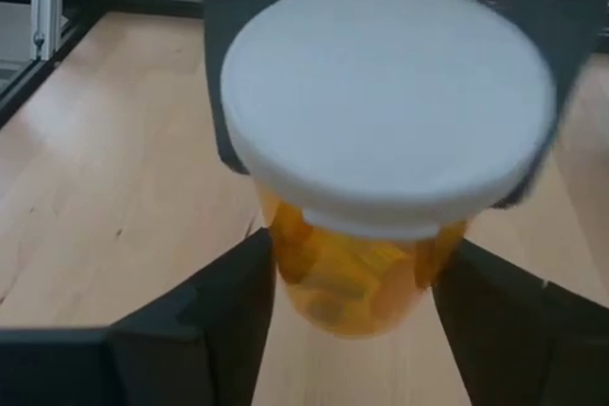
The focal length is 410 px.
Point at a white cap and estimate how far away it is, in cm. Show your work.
Position in the image: (387, 84)
Edge pixels: (222, 100), (551, 120)
Size in the image = √((551 - 222)² + (120 - 100)²) = 330 px
True size ≈ 4.3 cm
Distance from the camera = focal length · true size / size in the image = 410 · 4.3 / 330 = 5.3 cm
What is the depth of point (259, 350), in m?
0.10
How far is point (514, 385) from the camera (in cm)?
6.9
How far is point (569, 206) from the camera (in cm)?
30.8
